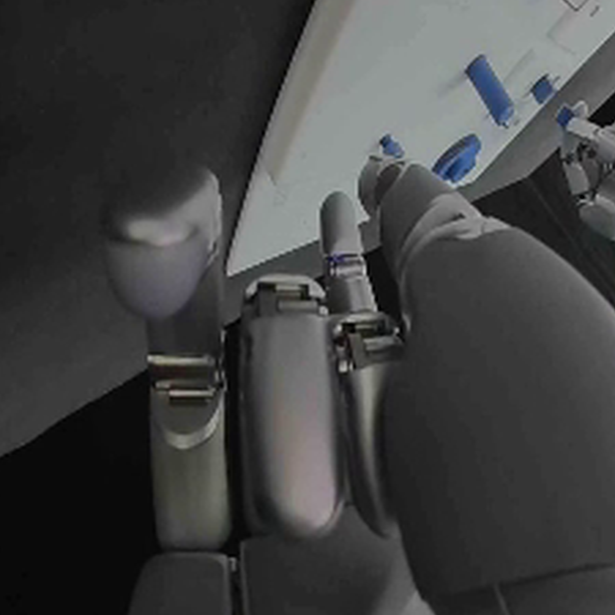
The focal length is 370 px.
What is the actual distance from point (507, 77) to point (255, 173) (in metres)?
0.22

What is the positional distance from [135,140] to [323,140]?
0.10m

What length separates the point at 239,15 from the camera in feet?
0.41

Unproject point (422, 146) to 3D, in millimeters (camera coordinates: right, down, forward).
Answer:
(90, -107, 279)

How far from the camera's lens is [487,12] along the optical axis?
0.564 feet

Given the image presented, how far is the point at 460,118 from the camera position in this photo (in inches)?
10.93

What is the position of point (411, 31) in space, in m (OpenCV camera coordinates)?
(0.046, -0.111, 0.159)

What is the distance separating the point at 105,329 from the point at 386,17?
23.5 cm

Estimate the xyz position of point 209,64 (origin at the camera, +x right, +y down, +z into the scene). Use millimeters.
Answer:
(-44, -77, 139)

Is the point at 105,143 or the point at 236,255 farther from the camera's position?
the point at 236,255

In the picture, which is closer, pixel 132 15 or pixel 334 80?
pixel 132 15

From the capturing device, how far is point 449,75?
0.20 m

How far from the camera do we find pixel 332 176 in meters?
0.23

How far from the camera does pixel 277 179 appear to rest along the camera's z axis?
7.69 inches

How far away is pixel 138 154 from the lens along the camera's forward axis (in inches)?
6.15

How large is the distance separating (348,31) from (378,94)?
5.8 cm

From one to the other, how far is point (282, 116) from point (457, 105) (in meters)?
0.16

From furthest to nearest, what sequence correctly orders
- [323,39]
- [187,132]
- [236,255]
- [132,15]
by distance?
[236,255] → [187,132] → [323,39] → [132,15]

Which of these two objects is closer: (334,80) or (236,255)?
(334,80)

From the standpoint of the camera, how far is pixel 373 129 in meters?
0.21

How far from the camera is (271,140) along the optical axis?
0.18 meters

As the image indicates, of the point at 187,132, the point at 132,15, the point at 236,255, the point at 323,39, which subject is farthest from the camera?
the point at 236,255

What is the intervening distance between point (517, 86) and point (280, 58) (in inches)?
9.60
